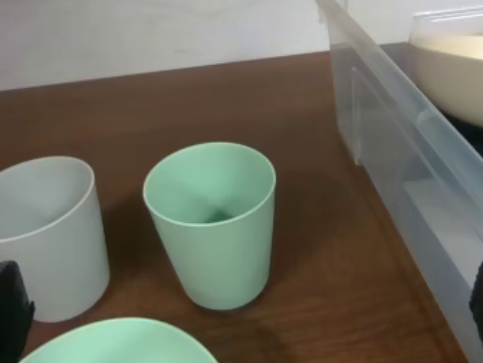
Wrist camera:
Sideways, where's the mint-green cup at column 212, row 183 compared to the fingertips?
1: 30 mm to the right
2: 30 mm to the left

2: 30 mm to the left

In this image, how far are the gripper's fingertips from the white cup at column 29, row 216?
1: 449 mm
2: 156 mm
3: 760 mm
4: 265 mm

4: 265 mm

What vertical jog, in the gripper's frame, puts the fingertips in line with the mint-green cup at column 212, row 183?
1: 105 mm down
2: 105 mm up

1: 105 mm down

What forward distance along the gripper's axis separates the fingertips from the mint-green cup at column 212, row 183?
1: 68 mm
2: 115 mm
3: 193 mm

3: 193 mm

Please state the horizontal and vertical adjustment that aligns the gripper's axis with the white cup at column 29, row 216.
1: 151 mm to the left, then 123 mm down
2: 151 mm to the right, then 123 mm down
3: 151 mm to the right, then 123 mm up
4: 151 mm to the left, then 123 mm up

1: 151 mm to the left, then 123 mm down

